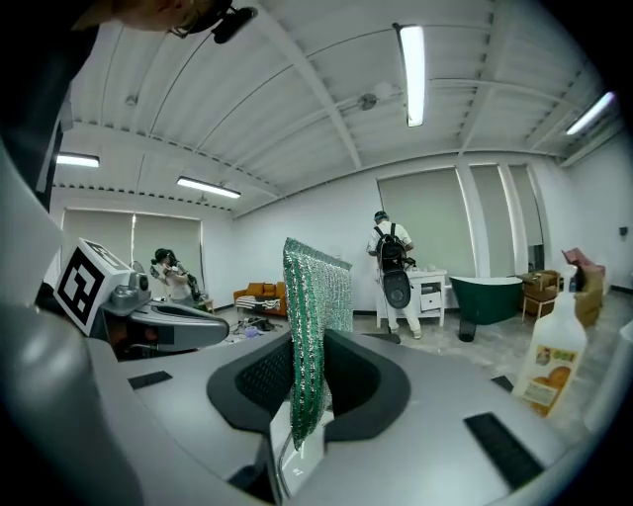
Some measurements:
Nearer to camera: pixel (x=398, y=143), or the sponge at (x=312, y=336)?
=> The sponge at (x=312, y=336).
camera to pixel (x=334, y=211) distance pls
Measure in centimeters.
=> Approx. 290 centimeters.
Is pixel (x=360, y=162) nearer to the point the photo was taken from than pixel (x=261, y=152)? Write 1 for yes and 0 for no.
=> 0
Distance between pixel (x=254, y=309) and the sponge at (x=312, y=336) please
Measure in centimeters.
=> Approx. 339 centimeters.
Depth comparison between pixel (x=432, y=239) and pixel (x=264, y=184): which is farther?
=> Pixel (x=264, y=184).
Using depth, how far is pixel (x=432, y=239) from pixel (x=261, y=152)? Measure in centimeters.
=> Approx. 320 centimeters.
Pixel (x=360, y=162) is how far from pixel (x=264, y=184)? Measure in centimeters.
=> Approx. 196 centimeters.
